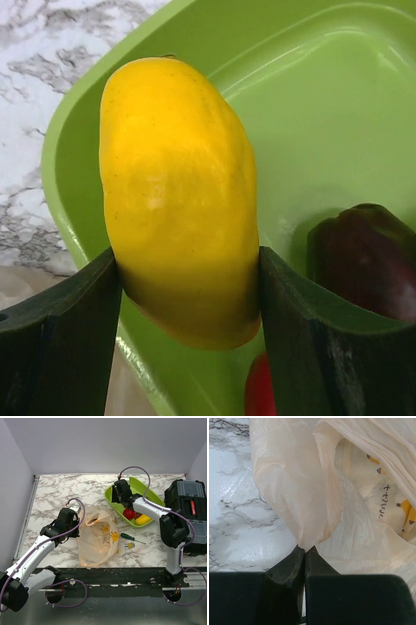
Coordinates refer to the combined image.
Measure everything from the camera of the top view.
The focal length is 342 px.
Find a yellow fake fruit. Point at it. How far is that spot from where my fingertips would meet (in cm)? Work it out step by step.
Where the fingertips would meet: at (192, 254), depth ≈ 14.9 cm
Yellow fake fruit: at (179, 199), depth ≈ 11.2 cm
Ahead = object depth - fingertip depth = 11.2 - 14.9 = -3.7 cm
Right of the fingertips ≈ -0.3 cm
Down from the fingertips ≈ -2.3 cm
Straight-line distance = √(ahead² + right² + down²) = √((-3.7)² + (-0.3)² + (-2.3)²) = 4.4 cm
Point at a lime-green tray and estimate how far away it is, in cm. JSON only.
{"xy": [343, 104], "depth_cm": 24.6}
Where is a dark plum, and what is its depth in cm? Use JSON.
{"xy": [372, 260], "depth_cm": 17.5}
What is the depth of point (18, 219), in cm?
26.2
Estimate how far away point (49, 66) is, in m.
0.270
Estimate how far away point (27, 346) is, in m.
0.062
